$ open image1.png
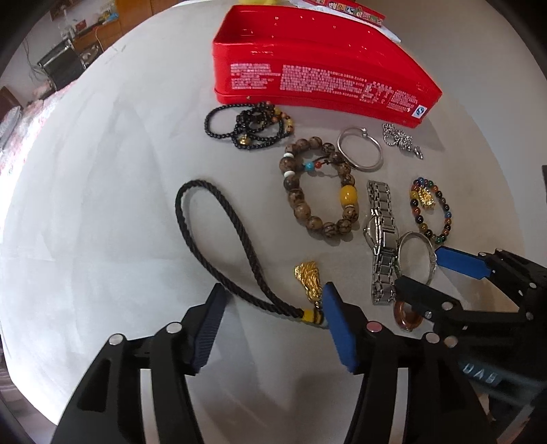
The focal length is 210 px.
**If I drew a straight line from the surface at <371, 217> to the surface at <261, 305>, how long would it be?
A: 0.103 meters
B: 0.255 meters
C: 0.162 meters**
A

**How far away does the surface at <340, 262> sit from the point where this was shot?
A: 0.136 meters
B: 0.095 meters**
A

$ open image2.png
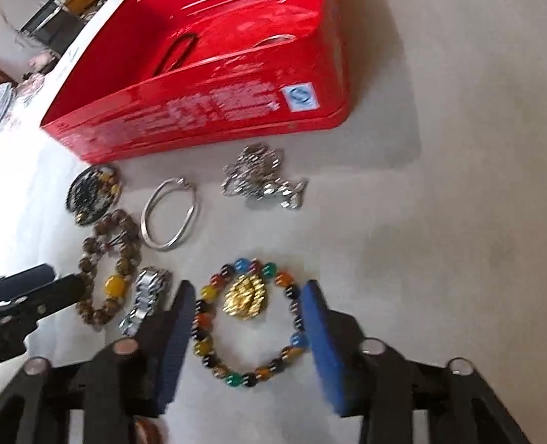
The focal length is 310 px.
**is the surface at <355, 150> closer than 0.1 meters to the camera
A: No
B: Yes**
A

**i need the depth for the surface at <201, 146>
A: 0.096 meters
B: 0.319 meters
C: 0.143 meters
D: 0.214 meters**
D

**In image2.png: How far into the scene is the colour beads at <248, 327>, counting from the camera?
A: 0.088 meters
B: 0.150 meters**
B

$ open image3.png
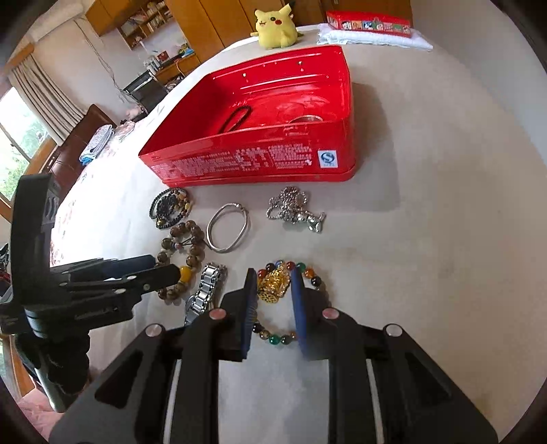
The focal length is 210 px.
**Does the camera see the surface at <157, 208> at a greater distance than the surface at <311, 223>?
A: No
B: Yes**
B

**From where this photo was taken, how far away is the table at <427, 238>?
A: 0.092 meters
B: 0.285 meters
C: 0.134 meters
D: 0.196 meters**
C

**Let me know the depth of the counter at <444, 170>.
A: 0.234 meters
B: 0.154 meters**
B

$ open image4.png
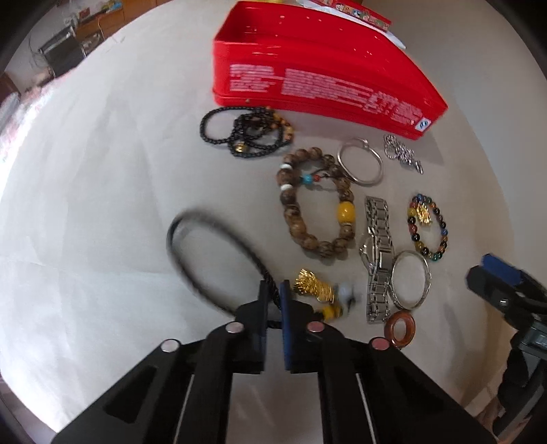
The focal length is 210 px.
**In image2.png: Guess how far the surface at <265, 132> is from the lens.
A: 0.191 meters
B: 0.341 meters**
A

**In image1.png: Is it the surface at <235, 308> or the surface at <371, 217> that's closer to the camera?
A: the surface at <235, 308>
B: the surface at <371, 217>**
A

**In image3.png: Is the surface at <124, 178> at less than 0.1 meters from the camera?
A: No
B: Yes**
A

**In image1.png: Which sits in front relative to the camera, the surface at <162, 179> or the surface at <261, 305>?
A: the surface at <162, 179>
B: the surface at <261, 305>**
B

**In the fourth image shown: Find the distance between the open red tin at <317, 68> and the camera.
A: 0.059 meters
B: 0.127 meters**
B

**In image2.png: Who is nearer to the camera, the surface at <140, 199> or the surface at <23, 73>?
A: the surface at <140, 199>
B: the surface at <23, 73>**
A

